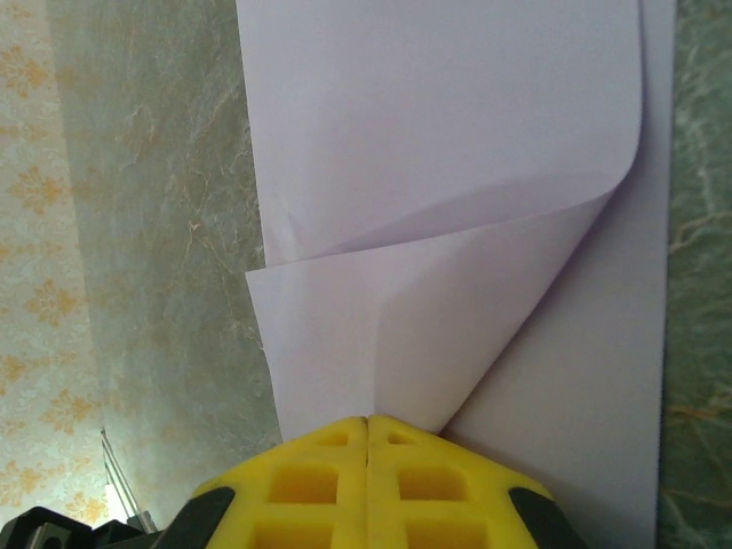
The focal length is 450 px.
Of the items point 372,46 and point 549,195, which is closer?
point 549,195

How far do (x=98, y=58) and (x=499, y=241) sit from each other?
1.117 ft

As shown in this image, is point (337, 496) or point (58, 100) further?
point (58, 100)

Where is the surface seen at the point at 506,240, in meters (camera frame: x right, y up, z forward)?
(0.020, 0.004, 0.066)

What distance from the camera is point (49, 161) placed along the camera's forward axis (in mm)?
543

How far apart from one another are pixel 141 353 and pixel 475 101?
0.30 metres

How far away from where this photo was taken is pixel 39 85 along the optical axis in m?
0.54

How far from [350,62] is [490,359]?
0.07m

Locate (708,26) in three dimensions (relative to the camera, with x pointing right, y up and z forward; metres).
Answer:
(0.035, 0.025, 0.046)

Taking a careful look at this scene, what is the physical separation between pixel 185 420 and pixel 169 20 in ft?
0.62

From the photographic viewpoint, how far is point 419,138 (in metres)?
0.08

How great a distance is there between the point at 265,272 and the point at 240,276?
0.073 ft

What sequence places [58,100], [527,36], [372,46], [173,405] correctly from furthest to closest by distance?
[58,100] > [173,405] > [372,46] > [527,36]

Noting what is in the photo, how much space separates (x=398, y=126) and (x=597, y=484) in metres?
0.07

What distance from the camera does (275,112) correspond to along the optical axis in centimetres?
11.9

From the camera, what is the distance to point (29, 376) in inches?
21.27

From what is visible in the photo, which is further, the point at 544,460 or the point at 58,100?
the point at 58,100

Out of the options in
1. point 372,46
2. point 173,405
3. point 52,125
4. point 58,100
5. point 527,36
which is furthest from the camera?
point 52,125

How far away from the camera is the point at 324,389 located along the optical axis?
0.374 ft

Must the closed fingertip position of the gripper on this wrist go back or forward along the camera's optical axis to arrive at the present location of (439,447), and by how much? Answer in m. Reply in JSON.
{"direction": "back", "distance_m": 0.018}

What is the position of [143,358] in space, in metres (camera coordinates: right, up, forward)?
(-0.155, -0.060, 0.304)

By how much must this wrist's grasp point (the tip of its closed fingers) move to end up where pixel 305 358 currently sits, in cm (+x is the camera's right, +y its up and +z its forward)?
(-1.8, 1.2, 2.6)

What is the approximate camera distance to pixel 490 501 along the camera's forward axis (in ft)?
0.20

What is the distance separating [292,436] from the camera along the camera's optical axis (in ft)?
0.43

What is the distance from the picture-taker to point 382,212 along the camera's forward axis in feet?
0.29

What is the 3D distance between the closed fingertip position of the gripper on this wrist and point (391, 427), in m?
0.01

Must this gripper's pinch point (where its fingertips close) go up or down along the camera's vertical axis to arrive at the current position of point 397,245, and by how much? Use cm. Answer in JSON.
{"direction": "up", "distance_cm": 4.0}
